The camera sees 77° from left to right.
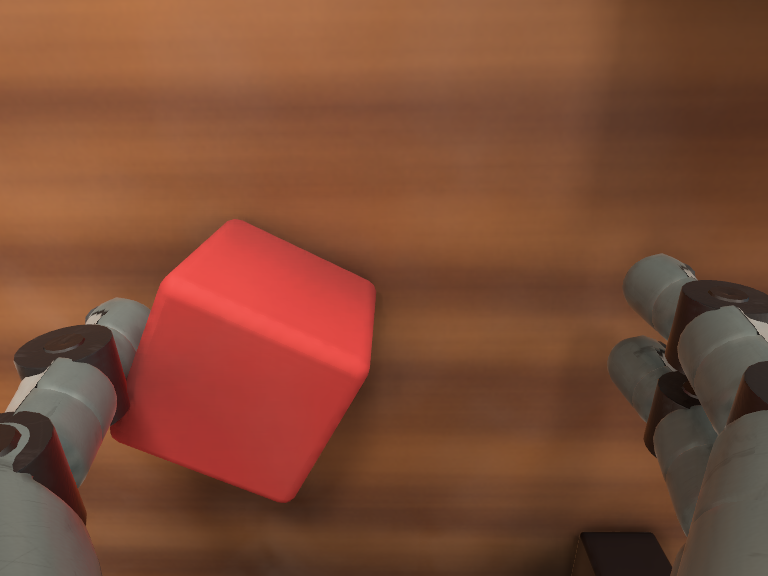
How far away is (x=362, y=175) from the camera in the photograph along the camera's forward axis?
5.50 inches

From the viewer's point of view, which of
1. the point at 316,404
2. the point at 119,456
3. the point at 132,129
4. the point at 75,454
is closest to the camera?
the point at 75,454

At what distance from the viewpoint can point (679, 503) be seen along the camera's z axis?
8.8cm

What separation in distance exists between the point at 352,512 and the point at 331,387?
109 mm

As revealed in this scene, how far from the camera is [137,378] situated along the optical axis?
110 mm

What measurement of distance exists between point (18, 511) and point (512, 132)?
0.13 metres

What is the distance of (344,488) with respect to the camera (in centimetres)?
19.0

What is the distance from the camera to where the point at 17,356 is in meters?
0.10

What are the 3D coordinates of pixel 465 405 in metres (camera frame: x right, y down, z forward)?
(0.029, 0.042, 0.172)

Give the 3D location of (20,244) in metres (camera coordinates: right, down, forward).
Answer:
(-0.113, -0.014, 0.151)

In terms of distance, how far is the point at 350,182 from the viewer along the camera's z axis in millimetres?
141

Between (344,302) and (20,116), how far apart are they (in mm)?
105

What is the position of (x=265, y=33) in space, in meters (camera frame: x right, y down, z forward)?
(-0.031, -0.066, 0.125)

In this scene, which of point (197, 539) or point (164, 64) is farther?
point (197, 539)

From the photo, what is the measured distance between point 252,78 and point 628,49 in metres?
0.10

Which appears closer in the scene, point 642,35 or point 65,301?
point 642,35

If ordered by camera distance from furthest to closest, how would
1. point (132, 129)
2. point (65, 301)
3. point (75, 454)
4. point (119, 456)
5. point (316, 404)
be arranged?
1. point (119, 456)
2. point (65, 301)
3. point (132, 129)
4. point (316, 404)
5. point (75, 454)

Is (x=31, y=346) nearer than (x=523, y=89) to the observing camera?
Yes

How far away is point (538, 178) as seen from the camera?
139 millimetres

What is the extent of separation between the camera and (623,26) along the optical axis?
123 millimetres

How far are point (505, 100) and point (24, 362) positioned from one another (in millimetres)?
128

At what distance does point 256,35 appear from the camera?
12.6cm
